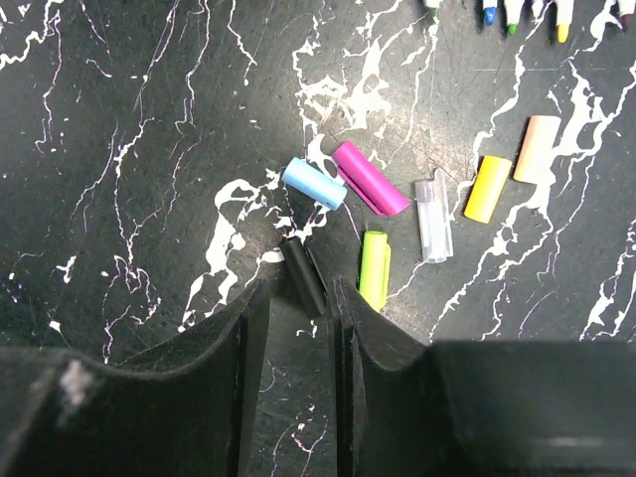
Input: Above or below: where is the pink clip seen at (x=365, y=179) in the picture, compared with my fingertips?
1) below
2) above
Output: 2)
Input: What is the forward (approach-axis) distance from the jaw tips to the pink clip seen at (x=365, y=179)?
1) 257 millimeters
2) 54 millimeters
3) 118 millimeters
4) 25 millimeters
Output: 2)
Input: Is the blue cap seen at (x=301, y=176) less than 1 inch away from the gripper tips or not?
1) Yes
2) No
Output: 2)
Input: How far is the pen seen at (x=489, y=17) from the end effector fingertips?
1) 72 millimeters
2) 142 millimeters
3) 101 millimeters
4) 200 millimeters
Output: 2)
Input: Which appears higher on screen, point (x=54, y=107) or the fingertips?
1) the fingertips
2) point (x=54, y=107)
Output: 2)
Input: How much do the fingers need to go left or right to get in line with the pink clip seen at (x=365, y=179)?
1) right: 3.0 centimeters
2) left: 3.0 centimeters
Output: 1)
